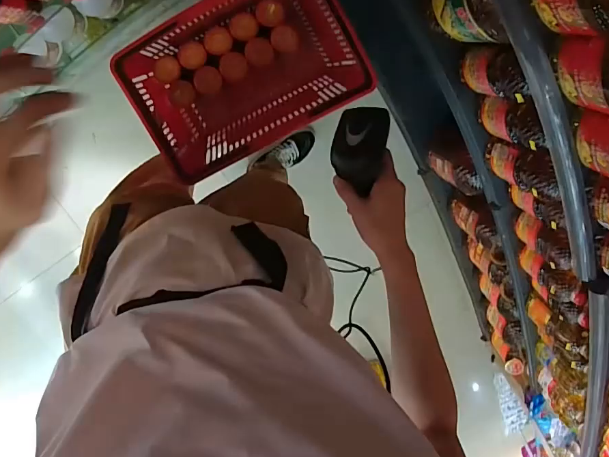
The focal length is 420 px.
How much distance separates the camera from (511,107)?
0.80 meters

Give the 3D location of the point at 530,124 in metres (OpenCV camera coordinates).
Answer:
(0.470, -0.199, 0.748)

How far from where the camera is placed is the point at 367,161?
20.41 inches

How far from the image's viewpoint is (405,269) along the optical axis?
1.680 ft

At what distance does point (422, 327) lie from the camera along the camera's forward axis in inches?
20.16

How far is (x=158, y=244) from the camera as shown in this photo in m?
0.48

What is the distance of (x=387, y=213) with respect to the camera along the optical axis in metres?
0.51

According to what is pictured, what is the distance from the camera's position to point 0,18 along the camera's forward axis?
0.45 metres

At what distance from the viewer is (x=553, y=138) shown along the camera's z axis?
587 millimetres

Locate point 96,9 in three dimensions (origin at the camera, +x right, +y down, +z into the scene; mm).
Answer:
(-438, -494, 754)

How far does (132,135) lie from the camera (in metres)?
1.54
